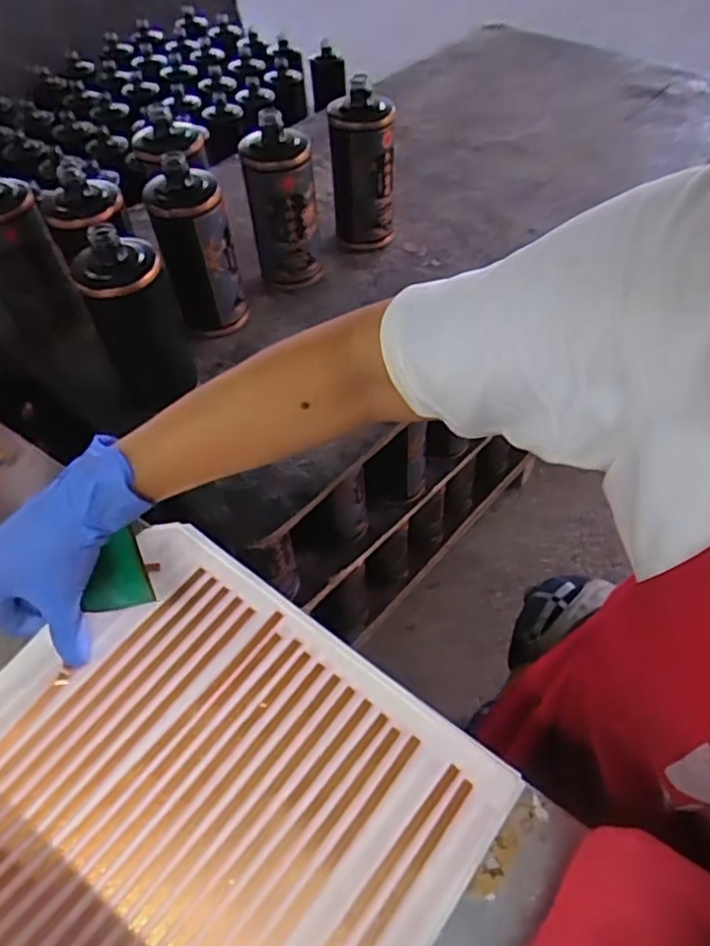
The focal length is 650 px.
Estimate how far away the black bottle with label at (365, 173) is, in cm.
80.9
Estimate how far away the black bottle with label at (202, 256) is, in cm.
71.2
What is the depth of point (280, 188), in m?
0.720
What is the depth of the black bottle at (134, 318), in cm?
66.6
